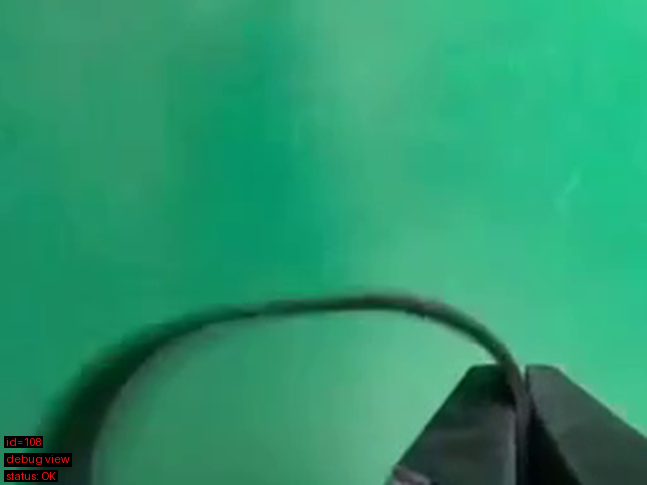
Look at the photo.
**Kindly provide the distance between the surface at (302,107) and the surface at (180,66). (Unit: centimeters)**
3 centimeters

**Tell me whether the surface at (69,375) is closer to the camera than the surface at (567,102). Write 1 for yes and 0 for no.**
1

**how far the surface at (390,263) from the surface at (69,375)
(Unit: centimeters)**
7 centimeters

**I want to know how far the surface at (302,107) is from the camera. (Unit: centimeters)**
21 centimeters

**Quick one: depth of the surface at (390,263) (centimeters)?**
20 centimeters

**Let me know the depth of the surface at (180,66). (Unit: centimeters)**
21 centimeters

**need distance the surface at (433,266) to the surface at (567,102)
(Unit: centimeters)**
6 centimeters

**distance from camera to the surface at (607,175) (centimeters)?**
21 centimeters

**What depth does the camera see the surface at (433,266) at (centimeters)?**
20 centimeters

